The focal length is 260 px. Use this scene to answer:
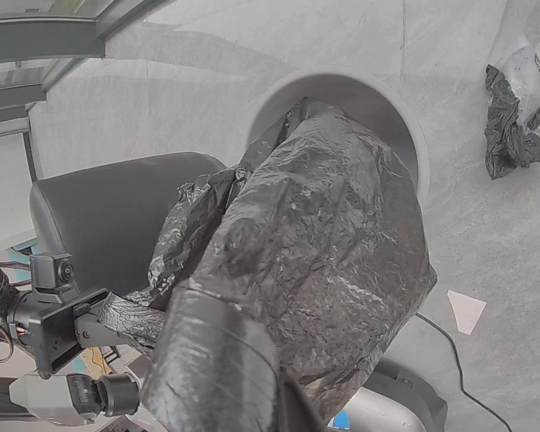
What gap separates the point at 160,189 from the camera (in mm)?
505

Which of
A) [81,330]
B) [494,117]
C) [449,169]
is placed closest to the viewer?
[81,330]

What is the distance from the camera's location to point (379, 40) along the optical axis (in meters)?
0.394

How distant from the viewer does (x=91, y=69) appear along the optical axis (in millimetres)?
1042

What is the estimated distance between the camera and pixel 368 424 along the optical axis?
346mm

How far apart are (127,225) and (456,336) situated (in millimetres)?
692

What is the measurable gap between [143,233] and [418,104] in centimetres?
53.8

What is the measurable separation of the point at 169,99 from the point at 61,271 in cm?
70.6

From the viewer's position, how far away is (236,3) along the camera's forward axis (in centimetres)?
52.4

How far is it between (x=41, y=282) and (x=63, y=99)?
1895 millimetres

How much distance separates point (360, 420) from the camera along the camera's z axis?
1.151ft

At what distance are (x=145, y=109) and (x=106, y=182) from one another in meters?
0.525

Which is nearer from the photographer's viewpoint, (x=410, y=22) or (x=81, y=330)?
(x=81, y=330)

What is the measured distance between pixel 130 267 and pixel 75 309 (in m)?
0.265

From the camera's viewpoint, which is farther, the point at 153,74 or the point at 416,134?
the point at 153,74

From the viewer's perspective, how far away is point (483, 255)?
38.4 cm

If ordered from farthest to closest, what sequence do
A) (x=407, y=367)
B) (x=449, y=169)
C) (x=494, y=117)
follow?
1. (x=407, y=367)
2. (x=449, y=169)
3. (x=494, y=117)

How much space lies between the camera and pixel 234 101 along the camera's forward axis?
24.10 inches

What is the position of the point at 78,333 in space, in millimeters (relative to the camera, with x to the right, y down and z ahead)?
(-170, 100, 183)

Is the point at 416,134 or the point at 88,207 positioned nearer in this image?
the point at 416,134

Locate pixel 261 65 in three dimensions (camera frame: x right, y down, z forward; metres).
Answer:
(-0.018, -0.336, 0.541)

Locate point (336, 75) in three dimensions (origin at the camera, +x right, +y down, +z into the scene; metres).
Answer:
(0.065, -0.140, 0.239)

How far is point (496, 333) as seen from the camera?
386 mm
